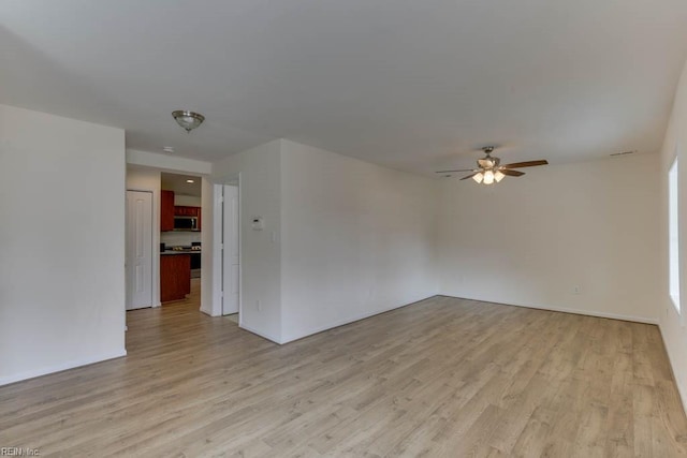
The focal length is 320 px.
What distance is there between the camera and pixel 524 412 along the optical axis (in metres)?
2.42

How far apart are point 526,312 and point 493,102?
13.2 feet

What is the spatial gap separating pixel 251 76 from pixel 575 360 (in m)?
4.12

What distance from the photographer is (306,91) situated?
2518 millimetres

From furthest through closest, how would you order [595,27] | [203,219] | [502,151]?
[203,219] > [502,151] > [595,27]

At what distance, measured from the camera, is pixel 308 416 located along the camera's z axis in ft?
7.73

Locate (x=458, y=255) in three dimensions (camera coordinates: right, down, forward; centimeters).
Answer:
(236, 55, 654)

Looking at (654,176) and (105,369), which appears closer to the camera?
(105,369)

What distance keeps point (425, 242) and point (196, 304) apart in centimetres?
456

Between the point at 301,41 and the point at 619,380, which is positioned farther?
the point at 619,380

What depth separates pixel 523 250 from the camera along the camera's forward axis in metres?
5.70

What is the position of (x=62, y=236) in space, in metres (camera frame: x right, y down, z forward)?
(-2.72, 0.07, 3.10)

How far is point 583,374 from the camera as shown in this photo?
305 cm

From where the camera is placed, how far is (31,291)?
293cm

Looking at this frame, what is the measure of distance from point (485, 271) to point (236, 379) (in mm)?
4972

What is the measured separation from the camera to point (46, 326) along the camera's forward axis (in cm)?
301

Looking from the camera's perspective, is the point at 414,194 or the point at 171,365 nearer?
the point at 171,365

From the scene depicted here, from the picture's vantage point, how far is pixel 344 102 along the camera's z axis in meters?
2.73

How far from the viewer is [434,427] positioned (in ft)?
7.33

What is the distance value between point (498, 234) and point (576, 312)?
1735 millimetres

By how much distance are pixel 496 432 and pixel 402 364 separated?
121cm

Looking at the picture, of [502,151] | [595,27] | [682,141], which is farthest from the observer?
[502,151]

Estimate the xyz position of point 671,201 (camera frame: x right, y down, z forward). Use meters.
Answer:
(3.49, -0.30, 3.41)
